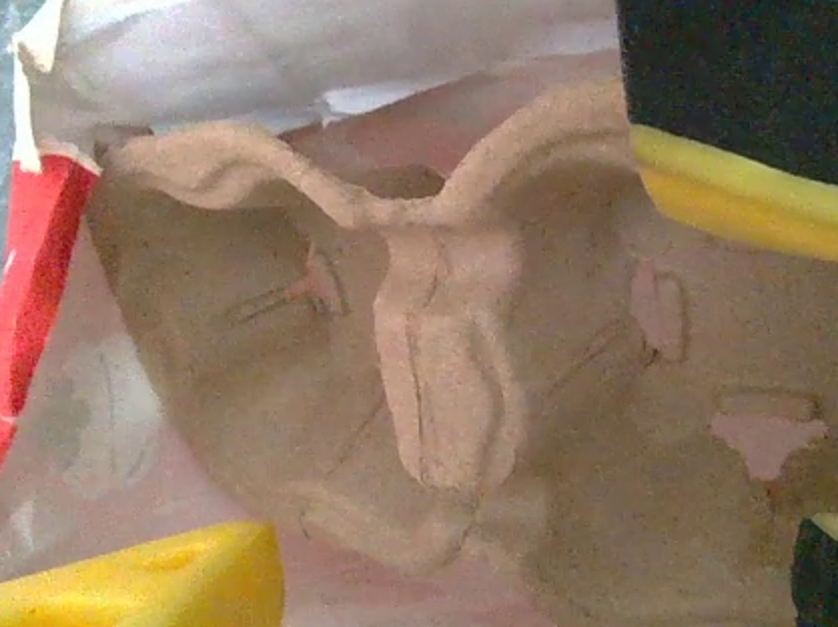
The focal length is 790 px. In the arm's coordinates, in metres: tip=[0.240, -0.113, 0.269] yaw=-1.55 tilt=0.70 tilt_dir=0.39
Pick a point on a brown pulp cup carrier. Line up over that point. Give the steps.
Brown pulp cup carrier: at (486, 365)
Spot straight below the gripper: (711, 457)
Offset right in the image ≈ -0.017 m
Offset up in the image ≈ 0.025 m
Image right, in the arm's axes = (cos(yaw), sin(yaw)) = (cos(-1.55), sin(-1.55)) = (0.021, -1.000)
Image up, in the arm's axes = (-sin(yaw), cos(yaw)) = (1.000, 0.021)
Move = offset right · image right + offset up · image up = -0.017 · (0.021, -1.000) + 0.025 · (1.000, 0.021) = (0.025, 0.018) m
New position = tip + move = (0.240, -0.113) + (0.025, 0.018) = (0.265, -0.095) m
Distance to move = √(0.025² + 0.018²) = 0.031 m
Lined up before moving (within 0.02 m)? 0.031 ≥ 0.02, so no
